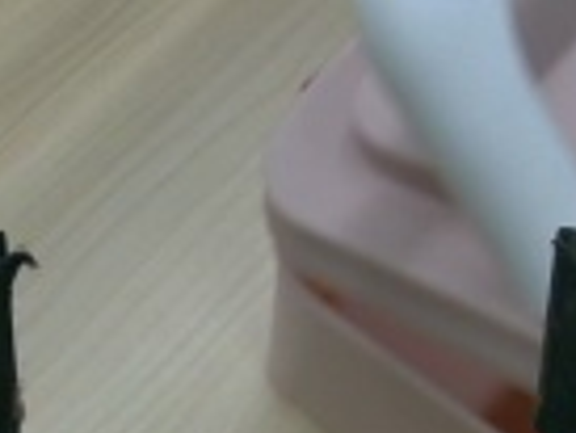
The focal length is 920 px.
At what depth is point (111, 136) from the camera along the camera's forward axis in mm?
364

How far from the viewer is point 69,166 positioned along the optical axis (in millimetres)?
358

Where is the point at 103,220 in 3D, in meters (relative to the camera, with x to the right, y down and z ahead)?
(-0.072, 0.002, 0.350)

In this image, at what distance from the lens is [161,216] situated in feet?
1.16

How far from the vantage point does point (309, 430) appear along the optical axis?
1.066 feet

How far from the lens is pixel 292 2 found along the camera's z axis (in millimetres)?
395

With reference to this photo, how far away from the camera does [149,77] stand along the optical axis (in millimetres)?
376

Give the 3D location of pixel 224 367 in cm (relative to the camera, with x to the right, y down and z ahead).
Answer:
(-2.4, 5.5, 33.2)

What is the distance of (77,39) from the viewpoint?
0.38 m

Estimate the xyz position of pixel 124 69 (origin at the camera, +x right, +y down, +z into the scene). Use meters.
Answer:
(-0.069, -0.061, 0.377)

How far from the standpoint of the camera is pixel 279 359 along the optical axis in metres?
0.33

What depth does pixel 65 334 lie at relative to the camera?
0.33 m
